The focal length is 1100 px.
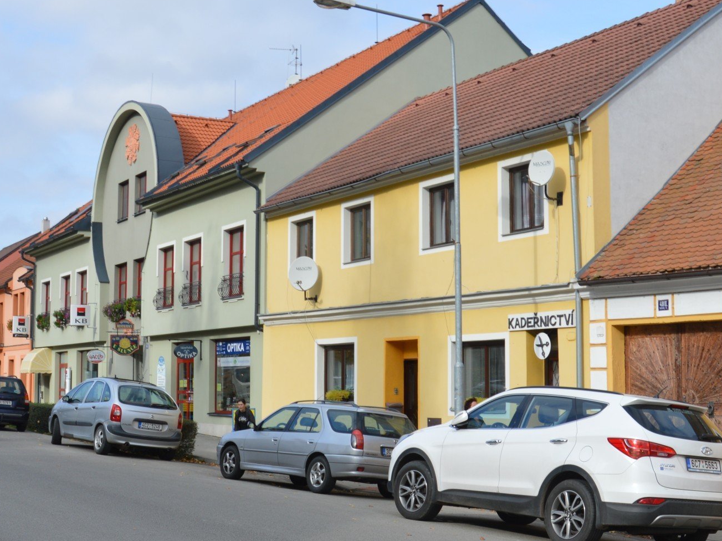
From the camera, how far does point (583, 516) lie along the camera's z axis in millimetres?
11282

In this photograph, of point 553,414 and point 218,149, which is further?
point 218,149

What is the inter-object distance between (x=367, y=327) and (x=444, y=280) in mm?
3059

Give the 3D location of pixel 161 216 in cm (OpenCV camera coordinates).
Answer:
(-621, -169, 3467)

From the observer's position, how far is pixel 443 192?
71.9 ft

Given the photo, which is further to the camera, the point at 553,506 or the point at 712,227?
the point at 712,227

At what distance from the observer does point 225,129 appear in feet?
124

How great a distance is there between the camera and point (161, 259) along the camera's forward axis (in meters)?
34.7

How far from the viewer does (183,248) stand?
33.0 m

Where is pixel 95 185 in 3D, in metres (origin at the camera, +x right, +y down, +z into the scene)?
(-9.43, -3.02, 39.65)

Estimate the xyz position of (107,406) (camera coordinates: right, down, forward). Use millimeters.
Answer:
(-5459, 2938, 23846)

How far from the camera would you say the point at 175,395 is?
33395 mm

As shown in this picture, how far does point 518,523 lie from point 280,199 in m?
15.4

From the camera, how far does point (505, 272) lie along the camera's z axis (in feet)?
65.1

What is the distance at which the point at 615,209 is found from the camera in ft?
60.4

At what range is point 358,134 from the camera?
29.1m

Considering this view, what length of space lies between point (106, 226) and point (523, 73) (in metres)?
20.1

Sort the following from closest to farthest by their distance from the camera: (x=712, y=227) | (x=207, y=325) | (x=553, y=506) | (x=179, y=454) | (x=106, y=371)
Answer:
(x=553, y=506) < (x=712, y=227) < (x=179, y=454) < (x=207, y=325) < (x=106, y=371)

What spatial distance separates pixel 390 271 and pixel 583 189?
5.82 m

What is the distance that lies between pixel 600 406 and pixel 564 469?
0.77 meters

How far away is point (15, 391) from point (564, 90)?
21.0 metres

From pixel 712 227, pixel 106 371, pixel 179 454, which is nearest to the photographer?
pixel 712 227

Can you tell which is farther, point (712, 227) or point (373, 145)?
point (373, 145)
